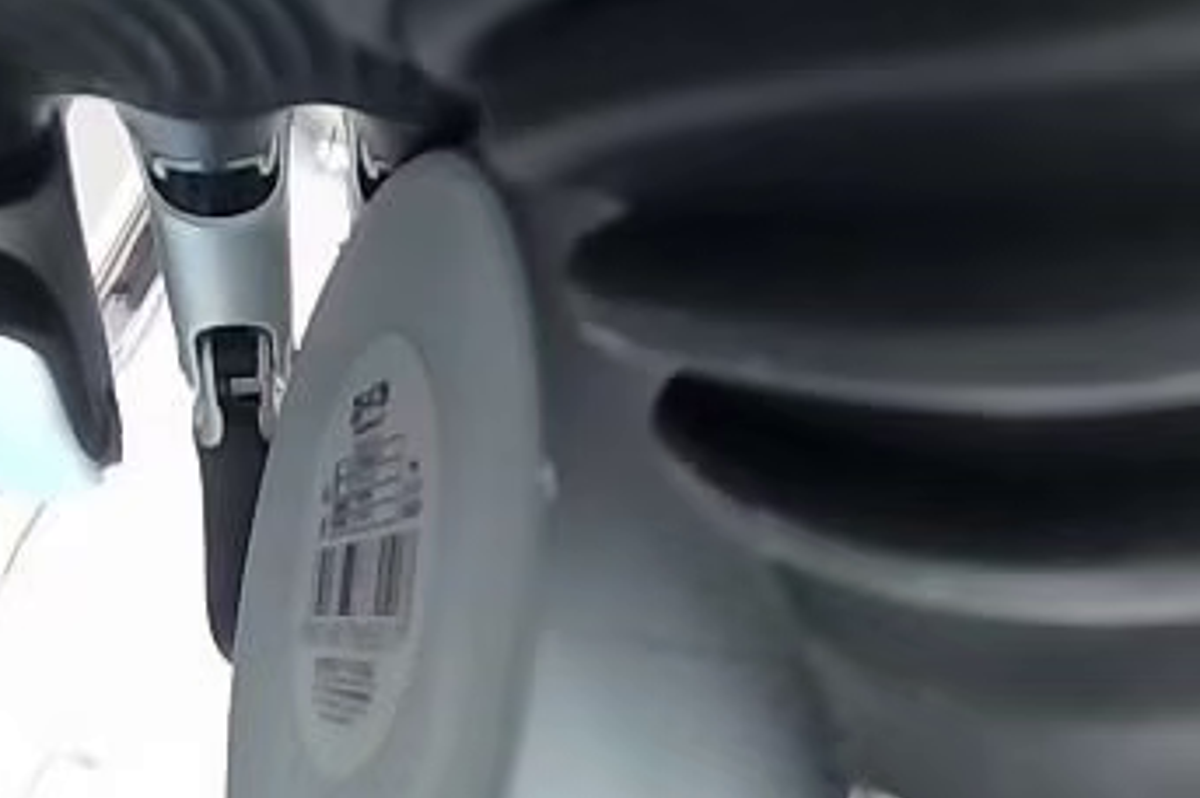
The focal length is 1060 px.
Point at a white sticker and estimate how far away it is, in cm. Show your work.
Position in the image: (365, 568)
Edges: (332, 775), (399, 339)
Size in the image = √((399 - 332)² + (775 - 339)²) = 441 px
Actual size ≈ 4.0 cm
Depth = focal length × actual size / size in the image = 1060 × 4.0 / 441 = 9.6 cm
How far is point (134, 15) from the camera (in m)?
0.078
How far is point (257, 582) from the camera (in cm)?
12.5
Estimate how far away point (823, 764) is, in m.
0.076
